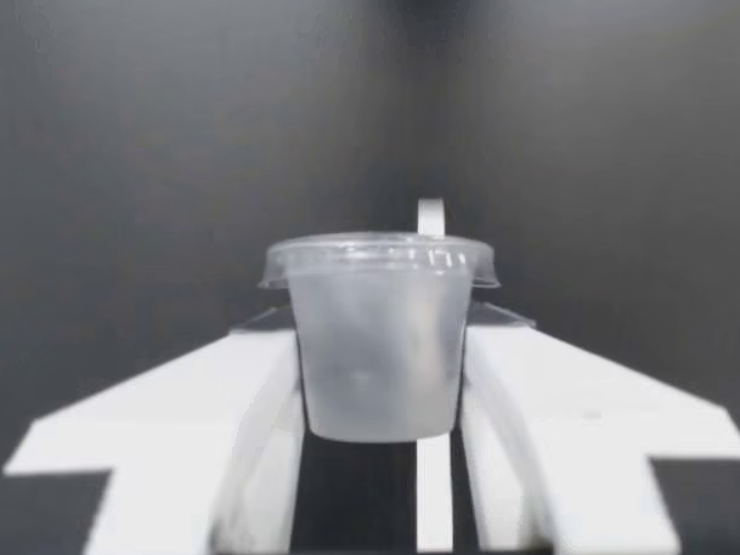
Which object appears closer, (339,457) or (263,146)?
(339,457)

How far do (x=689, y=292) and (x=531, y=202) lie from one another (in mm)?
54

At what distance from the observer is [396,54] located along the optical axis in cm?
24.6

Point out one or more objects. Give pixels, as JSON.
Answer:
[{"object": "cup", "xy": [380, 343]}]

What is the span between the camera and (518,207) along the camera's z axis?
235 mm

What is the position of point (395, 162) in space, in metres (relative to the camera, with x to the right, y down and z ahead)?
(0.008, -0.036, 0.240)

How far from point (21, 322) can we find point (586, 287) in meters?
0.17

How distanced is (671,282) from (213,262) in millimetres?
138

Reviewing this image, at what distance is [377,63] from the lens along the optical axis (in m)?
0.25

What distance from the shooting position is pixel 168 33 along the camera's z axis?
0.25 metres

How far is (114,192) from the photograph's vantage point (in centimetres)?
24.5

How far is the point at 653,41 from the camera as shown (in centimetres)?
24.1

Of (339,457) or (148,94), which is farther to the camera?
(148,94)

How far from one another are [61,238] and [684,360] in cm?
19.2

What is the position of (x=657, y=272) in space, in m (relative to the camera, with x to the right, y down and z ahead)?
(0.086, -0.001, 0.229)

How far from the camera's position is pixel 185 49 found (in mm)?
252

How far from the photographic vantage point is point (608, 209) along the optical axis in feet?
0.76
